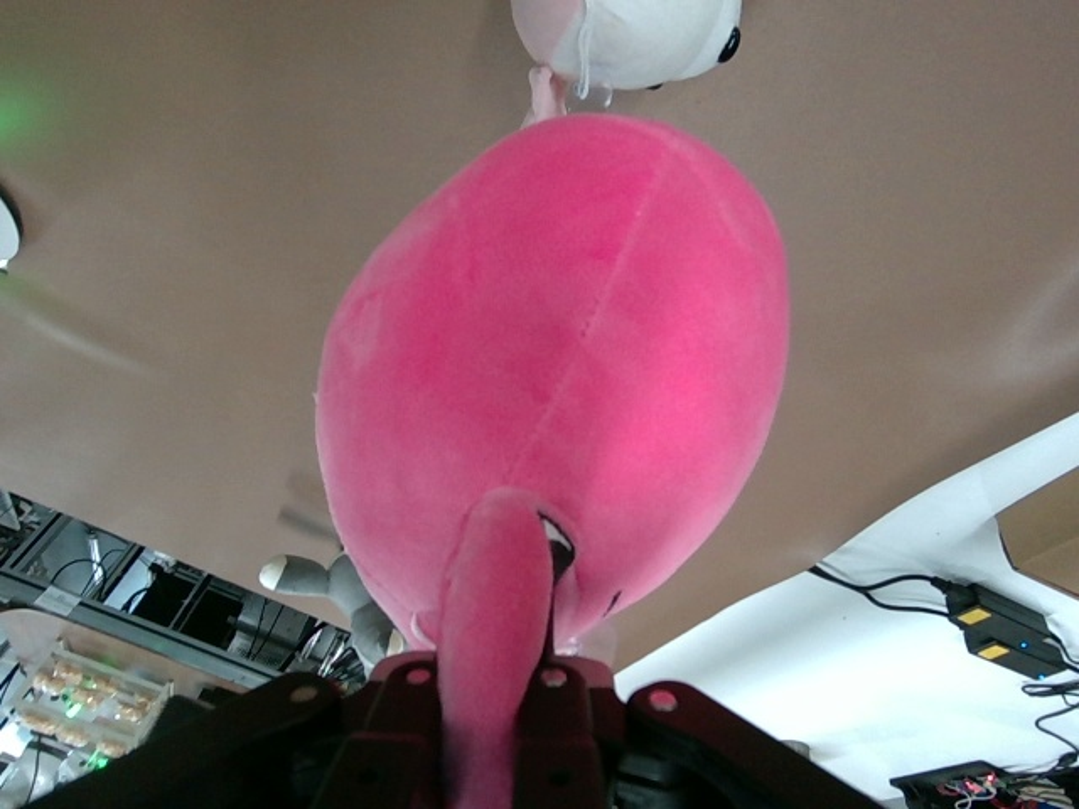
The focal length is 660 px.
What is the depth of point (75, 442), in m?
0.911
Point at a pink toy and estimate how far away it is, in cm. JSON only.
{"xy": [557, 353], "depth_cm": 14.2}
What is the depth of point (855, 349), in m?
0.548
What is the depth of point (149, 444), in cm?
87.7
